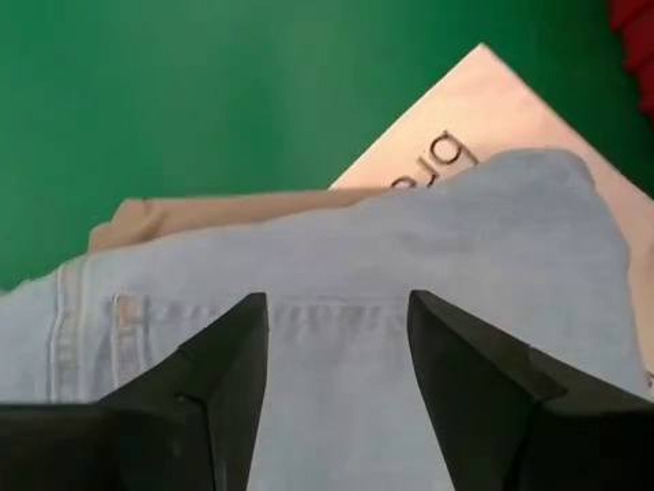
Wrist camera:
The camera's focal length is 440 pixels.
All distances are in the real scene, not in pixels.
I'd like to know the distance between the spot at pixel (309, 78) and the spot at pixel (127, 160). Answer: Around 12.8 centimeters.
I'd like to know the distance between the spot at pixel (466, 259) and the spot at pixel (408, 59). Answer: Around 15.1 centimeters.
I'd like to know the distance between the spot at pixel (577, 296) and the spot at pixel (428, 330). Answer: Around 18.2 centimeters.
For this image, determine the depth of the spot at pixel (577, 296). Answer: About 23.8 centimeters.
